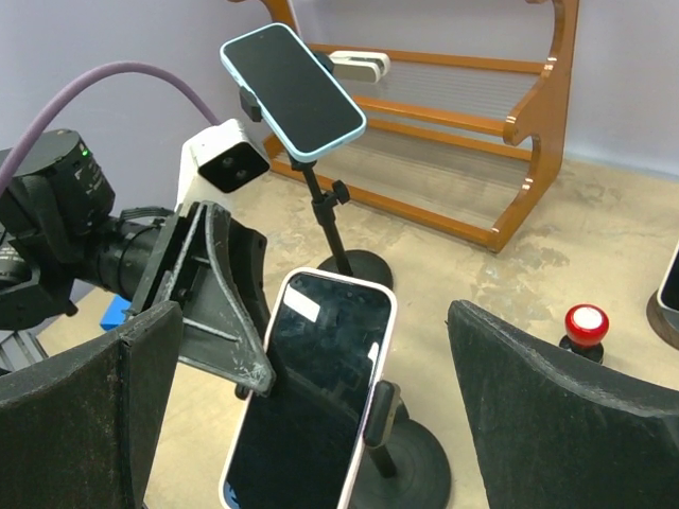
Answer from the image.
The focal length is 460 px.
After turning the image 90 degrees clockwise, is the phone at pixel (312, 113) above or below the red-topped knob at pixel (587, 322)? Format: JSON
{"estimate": "above"}
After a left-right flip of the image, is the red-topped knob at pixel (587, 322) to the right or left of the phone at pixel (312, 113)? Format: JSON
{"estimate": "left"}
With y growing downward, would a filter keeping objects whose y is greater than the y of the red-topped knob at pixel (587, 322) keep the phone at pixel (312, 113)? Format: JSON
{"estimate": "no"}
